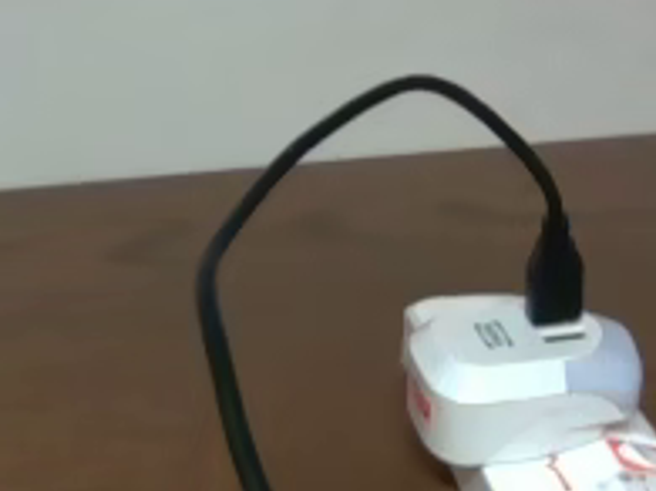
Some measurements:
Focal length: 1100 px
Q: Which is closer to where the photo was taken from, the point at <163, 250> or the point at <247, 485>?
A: the point at <247, 485>
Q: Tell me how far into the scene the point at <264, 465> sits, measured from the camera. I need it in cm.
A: 38.1 centimeters
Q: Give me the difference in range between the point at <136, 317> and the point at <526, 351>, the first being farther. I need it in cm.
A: 11.1 centimeters
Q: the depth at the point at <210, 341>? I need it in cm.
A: 44.2 centimeters
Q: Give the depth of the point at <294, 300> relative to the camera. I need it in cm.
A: 48.6 centimeters
